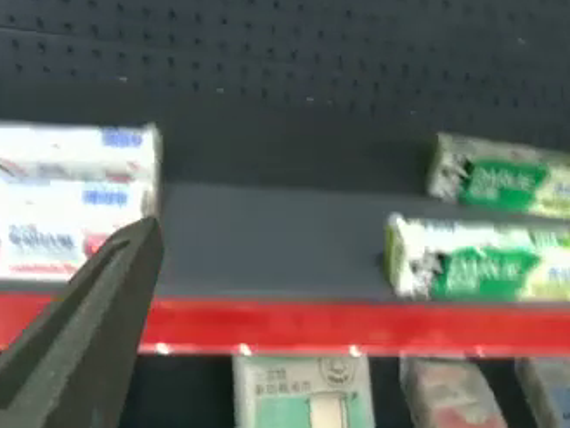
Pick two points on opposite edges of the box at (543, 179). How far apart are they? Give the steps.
Real size ≈ 6.0 cm
Opposite edges: (539, 213), (548, 151)
Size in the image = √((548 - 539)² + (213 - 151)²) = 63 px
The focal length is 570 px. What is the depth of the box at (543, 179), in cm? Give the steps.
Depth = focal length · real size / size in the image = 570 · 6.0 / 63 = 54.3 cm
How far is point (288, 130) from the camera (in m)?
0.59
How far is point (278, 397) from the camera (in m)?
0.71
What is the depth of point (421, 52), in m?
0.61
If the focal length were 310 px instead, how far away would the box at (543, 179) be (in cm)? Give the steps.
Depth = focal length · real size / size in the image = 310 · 6.0 / 63 = 29.5 cm
